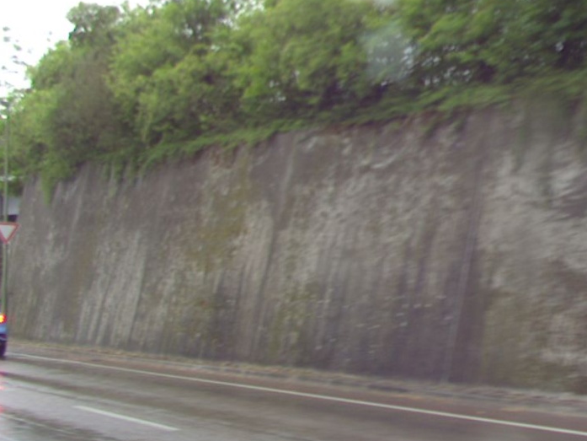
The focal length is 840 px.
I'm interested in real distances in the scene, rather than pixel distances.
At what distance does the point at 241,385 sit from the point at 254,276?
379 cm

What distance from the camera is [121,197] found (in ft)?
83.7

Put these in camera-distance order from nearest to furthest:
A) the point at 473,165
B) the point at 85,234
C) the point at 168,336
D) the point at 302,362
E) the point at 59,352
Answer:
the point at 473,165, the point at 302,362, the point at 168,336, the point at 59,352, the point at 85,234

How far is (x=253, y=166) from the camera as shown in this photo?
19478 millimetres

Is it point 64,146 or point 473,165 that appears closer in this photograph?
point 473,165

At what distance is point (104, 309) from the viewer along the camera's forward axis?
2449 centimetres

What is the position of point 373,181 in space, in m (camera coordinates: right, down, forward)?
(1.50, -0.69, 15.60)

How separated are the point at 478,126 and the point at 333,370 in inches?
194

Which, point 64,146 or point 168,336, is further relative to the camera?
point 64,146

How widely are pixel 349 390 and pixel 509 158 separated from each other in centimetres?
445

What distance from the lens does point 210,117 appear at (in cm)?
2134

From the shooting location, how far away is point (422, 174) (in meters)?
14.4

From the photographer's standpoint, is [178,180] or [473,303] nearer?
[473,303]

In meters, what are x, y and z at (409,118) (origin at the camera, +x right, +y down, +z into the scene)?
(2.11, -1.79, 15.20)

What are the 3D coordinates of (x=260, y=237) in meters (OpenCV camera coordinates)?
(-0.64, 0.36, 18.47)

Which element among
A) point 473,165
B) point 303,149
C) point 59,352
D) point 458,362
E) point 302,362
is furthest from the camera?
point 59,352

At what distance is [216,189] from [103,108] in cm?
589

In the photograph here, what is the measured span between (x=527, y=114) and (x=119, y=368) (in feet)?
46.5

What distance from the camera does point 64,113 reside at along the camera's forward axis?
85.2ft

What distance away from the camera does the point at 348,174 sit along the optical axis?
16360 millimetres

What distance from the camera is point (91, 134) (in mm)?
28076

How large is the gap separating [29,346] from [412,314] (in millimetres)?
17372

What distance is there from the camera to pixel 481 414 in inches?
418
